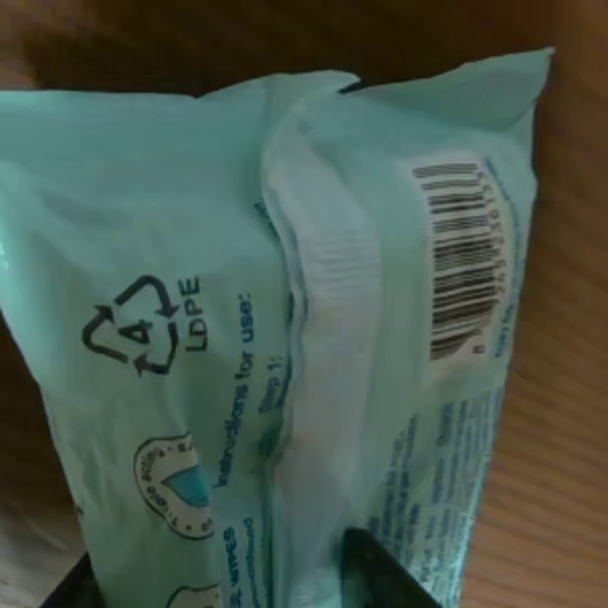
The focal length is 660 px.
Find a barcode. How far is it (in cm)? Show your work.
Position in the image: (457, 190)
Edge pixels: (453, 161), (470, 336)
Span in the image = √((470 - 453)² + (336 - 161)²) = 176 px
Physical span ≈ 2.3 cm
Distance = focal length × physical span / span in the image = 660 × 2.3 / 176 = 8.6 cm
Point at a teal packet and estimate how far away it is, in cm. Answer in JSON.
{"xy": [255, 239], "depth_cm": 7.6}
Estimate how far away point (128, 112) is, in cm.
7.9
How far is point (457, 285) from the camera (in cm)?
8.5
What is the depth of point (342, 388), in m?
0.083
